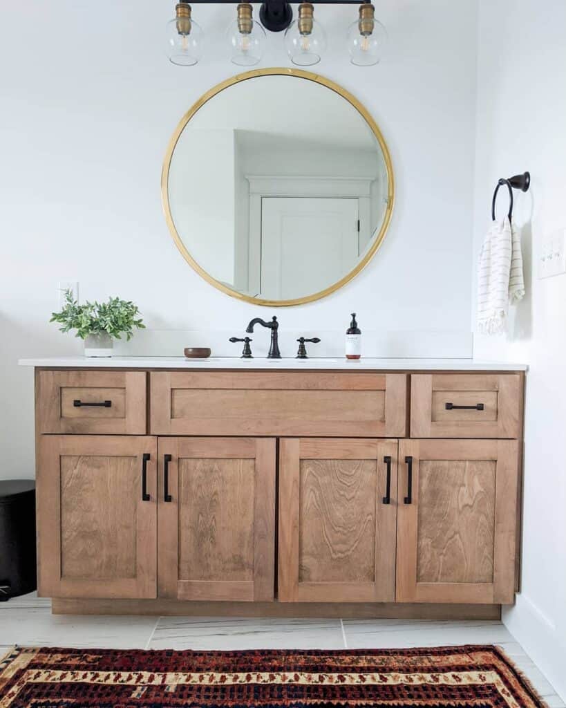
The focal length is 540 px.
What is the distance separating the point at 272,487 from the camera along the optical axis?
1788 mm

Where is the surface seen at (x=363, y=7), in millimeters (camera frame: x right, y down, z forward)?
(312, -1338, 2070)

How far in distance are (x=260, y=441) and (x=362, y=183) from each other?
121cm

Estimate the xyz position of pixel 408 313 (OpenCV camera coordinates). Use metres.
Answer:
(0.54, -0.17, 2.32)

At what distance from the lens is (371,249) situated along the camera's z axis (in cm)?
229

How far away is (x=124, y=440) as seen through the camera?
1800 mm

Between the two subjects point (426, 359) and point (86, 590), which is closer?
point (86, 590)

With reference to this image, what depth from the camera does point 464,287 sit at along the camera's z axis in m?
2.31

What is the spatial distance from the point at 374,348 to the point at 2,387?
1616mm

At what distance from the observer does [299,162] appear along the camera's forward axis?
2283 millimetres

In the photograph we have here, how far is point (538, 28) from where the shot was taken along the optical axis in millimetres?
1695

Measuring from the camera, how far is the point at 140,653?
1660 mm

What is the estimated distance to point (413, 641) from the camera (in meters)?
1.74

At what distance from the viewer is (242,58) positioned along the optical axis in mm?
2121

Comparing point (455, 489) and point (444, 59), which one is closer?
point (455, 489)

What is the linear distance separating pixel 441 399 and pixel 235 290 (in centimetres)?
99

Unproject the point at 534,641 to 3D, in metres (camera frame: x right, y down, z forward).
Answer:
(0.78, 0.89, 1.66)

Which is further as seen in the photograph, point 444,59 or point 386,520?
point 444,59

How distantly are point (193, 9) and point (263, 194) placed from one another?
824mm

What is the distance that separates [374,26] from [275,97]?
18.5 inches

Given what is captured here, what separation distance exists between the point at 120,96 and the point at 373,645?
7.64 feet
